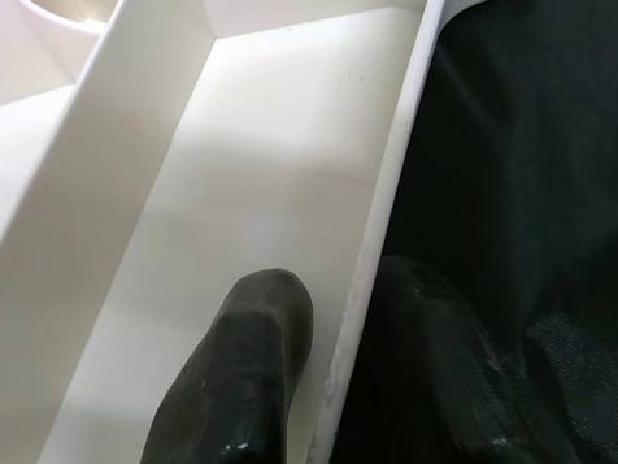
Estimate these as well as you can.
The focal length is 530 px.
[INFO] closest between the spot at pixel (194, 39) and the spot at pixel (591, 87): spot at pixel (591, 87)
[INFO] 3D distance between the spot at pixel (194, 39) and the spot at pixel (244, 128) (inches): 1.4
[INFO] closest between the spot at pixel (244, 128) and the spot at pixel (57, 91): spot at pixel (244, 128)
[INFO] the spot at pixel (580, 221) distance from viewpoint (inches): 4.5
[INFO] the spot at pixel (482, 391) depth (inches): 2.4
[INFO] the spot at pixel (351, 108) camera depth (inches): 5.5
